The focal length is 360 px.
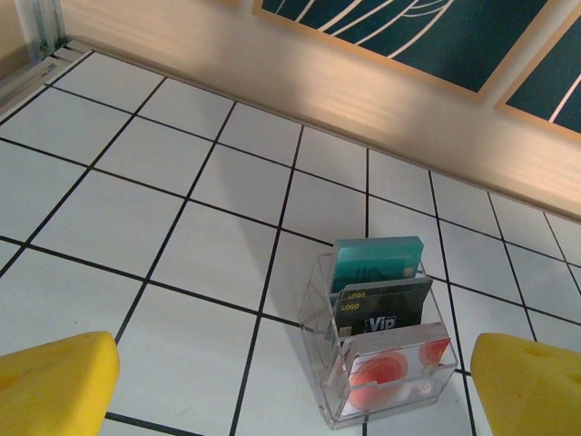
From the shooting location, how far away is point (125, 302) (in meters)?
0.282

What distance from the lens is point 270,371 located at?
0.282 metres

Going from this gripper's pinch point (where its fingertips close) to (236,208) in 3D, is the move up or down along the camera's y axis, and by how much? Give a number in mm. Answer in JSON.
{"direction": "up", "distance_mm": 46}

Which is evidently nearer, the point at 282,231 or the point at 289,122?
the point at 282,231

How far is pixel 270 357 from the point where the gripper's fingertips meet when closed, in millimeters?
210

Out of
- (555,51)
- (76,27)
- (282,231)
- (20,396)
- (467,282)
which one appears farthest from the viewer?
(76,27)

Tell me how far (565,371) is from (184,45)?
1.769ft

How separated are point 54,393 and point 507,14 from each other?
534 millimetres

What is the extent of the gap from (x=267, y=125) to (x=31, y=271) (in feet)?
1.041

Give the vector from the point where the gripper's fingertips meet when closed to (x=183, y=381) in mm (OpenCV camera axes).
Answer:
(-78, 83, 165)

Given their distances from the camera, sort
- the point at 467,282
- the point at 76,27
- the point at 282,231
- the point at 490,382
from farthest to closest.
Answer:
the point at 76,27, the point at 467,282, the point at 282,231, the point at 490,382

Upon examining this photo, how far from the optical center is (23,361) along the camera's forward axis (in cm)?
7.3

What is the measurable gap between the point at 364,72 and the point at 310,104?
0.087 meters

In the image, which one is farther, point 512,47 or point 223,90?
point 223,90

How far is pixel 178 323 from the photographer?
28.4cm

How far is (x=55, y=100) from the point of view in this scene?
400 mm

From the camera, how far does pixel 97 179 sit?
0.349m

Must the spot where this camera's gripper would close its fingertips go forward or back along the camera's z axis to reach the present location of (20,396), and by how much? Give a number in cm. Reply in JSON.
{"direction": "back", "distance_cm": 3.1}

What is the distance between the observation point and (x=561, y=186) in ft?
1.843

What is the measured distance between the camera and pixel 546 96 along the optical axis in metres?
0.472

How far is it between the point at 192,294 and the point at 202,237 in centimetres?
6.1

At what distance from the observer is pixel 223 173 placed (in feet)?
1.329

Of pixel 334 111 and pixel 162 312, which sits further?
pixel 334 111

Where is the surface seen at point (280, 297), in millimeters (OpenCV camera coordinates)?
(-7, 70, 326)

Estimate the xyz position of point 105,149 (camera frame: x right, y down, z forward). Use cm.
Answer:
(-19.3, -7.5, 37.7)

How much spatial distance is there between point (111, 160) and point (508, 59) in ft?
1.601

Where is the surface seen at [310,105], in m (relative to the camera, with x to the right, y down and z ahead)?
(0.033, -0.168, 0.529)
